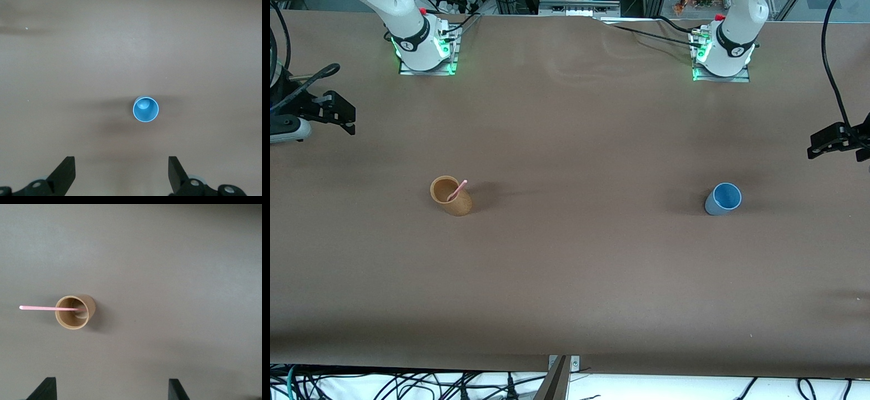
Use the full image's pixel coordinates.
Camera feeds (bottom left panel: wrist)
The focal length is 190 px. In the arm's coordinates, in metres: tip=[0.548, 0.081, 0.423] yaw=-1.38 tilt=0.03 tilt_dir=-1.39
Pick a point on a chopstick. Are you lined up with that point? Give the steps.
Chopstick: at (47, 308)
Going straight down, the gripper lands at: (118, 317)
Gap right in the image: about -0.153 m
Gap up in the image: about 0.043 m
Image right, in the arm's axes = (cos(yaw), sin(yaw)) = (cos(-1.38), sin(-1.38)) = (0.190, -0.982)
Image up, in the arm's axes = (-sin(yaw), cos(yaw)) = (0.982, 0.190)
Move = gap right * image right + gap up * image up = -0.153 * (0.190, -0.982) + 0.043 * (0.982, 0.190) = (0.013, 0.158) m
New position = tip + move = (0.548, 0.081) + (0.013, 0.158) = (0.561, 0.239) m
Distance to move = sqrt(0.013^2 + 0.158^2) = 0.159 m
Lined up (within 0.02 m)? 0.159 >= 0.02, so no
